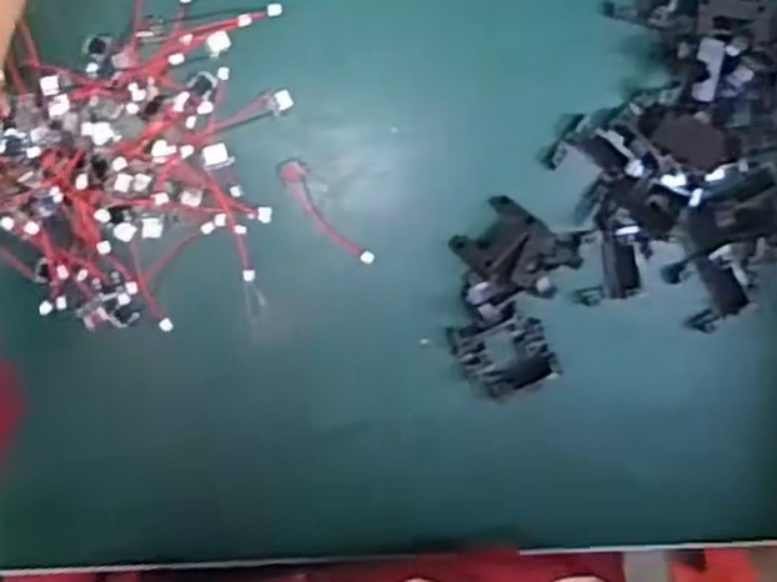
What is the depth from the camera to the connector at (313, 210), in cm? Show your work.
Opposite edges: (283, 161), (363, 265)
Physical size across the view: about 6.1 cm
Size in pixels = sqrt((363 - 283)^2 + (265 - 161)^2) = 131 px
Focal length: about 960 px
Depth = focal length * physical size / size in pixels = 960 * 6.1 / 131 = 44.7 cm
